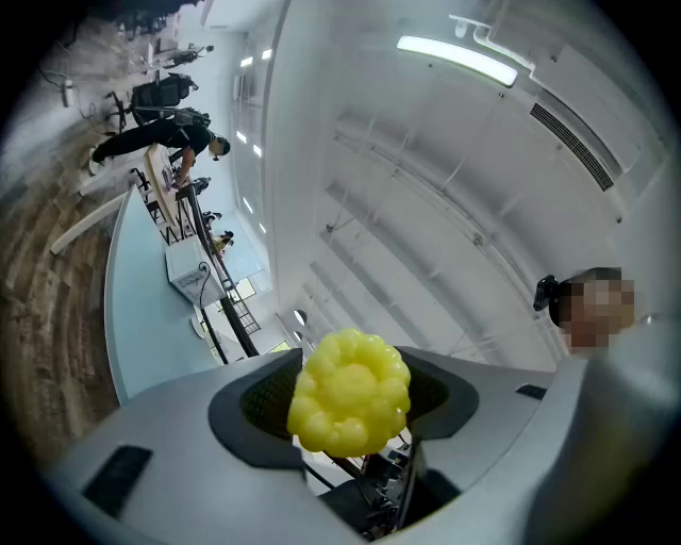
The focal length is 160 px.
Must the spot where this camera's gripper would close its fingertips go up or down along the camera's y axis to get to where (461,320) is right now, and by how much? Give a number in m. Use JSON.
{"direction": "down", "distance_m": 0.816}

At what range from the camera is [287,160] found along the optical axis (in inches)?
90.01

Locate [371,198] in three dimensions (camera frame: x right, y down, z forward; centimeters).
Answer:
(55.3, -133.3, 276.2)

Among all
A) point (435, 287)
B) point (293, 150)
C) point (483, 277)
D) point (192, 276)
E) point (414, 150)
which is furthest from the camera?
point (435, 287)

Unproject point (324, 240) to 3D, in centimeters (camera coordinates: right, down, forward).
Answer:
(-49.9, -88.2, 445.8)

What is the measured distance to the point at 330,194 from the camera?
3.27 meters

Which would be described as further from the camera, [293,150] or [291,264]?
[291,264]

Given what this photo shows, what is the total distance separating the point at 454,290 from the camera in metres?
2.37

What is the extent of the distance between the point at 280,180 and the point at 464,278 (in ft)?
11.43

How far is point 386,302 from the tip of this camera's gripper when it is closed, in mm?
3907

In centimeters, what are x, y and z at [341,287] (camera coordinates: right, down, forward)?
(-2.0, 52.7, 499.8)

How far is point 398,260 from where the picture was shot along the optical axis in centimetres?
275.1

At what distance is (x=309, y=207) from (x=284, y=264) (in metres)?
2.02

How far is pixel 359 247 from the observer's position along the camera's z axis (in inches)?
146.05

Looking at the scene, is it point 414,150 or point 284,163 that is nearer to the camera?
point 414,150

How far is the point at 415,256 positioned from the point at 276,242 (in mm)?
3135

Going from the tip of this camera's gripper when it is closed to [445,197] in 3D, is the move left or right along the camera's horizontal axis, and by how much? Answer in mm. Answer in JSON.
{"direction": "right", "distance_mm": 1235}

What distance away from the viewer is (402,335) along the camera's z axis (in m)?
3.83

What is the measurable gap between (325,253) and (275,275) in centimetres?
174.9

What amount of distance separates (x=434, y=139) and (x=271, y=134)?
216.7 cm

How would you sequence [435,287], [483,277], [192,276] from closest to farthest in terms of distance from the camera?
[192,276], [483,277], [435,287]

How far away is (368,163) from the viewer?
241.3 cm

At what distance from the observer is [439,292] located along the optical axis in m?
2.55

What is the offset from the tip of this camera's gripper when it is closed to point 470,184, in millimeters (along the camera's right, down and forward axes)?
(1458, -1038, 1288)

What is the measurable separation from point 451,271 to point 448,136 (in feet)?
6.29

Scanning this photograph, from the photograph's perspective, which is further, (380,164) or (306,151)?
(306,151)

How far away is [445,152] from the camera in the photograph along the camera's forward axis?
1436 millimetres
